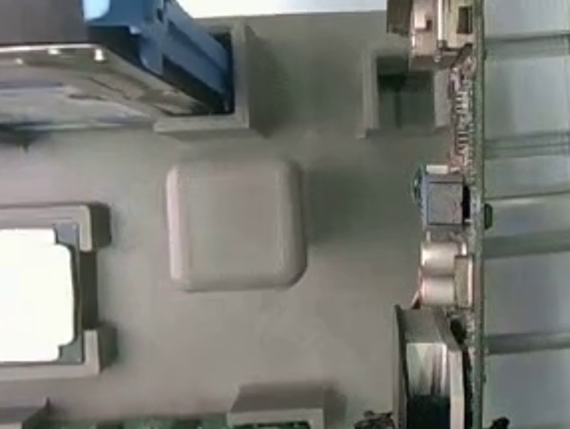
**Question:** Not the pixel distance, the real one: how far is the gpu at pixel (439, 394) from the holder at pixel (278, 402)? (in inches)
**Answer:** about 7.1 in

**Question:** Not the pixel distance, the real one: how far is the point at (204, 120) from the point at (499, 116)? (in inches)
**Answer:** about 4.7 in

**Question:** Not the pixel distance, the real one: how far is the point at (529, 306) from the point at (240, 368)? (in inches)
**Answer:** about 4.7 in

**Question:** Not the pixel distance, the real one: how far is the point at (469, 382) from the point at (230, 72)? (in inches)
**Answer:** about 6.9 in

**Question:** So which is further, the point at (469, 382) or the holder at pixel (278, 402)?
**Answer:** the holder at pixel (278, 402)

